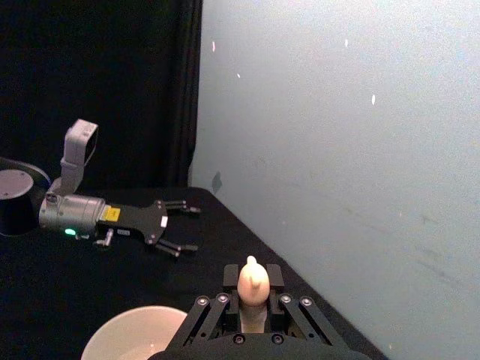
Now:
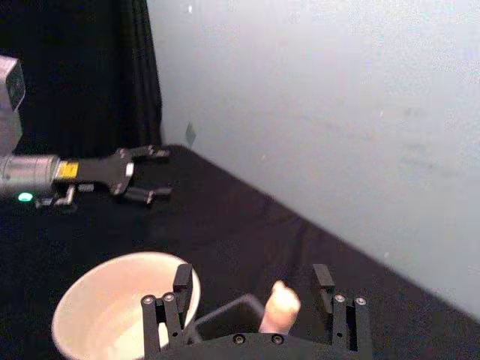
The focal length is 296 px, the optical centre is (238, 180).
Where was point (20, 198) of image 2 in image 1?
[67, 232]
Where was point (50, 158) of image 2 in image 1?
[99, 201]
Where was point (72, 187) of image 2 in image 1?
[111, 230]
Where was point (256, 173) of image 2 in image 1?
[274, 235]
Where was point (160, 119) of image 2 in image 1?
[190, 161]
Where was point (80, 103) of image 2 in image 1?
[122, 136]
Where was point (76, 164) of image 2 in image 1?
[118, 209]
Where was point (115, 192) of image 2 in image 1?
[149, 242]
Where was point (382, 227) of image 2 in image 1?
[388, 318]
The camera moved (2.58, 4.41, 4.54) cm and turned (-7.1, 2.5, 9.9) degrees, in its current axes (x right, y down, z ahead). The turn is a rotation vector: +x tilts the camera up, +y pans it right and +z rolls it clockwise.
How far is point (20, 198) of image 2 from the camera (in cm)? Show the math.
Same point in image 1: (67, 232)
Lens distortion: small
Corrected for the turn = (67, 232) rotated by (7.1, -2.5, -9.9) degrees = (62, 226)
Disparity in x = 62 - 20 = 42 px
Pixels from centre = 62 - 238 = -176 px
Depth = (focal length × move right - pixels from centre × move ahead) / disparity = (296 × 2.58 - (-176) × 4.54) / 42 = (763.68 - (-799.04)) / 42 = 1562.72 / 42 = 37.2 cm
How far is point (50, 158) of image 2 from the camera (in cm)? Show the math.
Same point in image 1: (99, 201)
Lens distortion: small
Corrected for the turn = (99, 201) rotated by (7.1, -2.5, -9.9) degrees = (87, 190)
Disparity in x = 87 - 50 = 37 px
Pixels from centre = 87 - 238 = -151 px
Depth = (focal length × move right - pixels from centre × move ahead) / disparity = (296 × 2.58 - (-151) × 4.54) / 37 = (763.68 - (-685.54)) / 37 = 1449.22 / 37 = 39.2 cm
